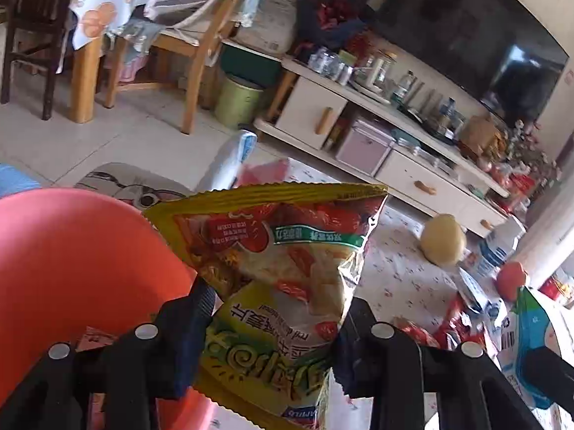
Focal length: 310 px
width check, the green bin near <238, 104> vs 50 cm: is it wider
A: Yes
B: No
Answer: B
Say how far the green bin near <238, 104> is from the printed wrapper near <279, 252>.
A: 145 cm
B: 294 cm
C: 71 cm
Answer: A
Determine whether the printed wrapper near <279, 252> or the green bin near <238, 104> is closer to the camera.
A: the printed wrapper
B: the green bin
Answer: A
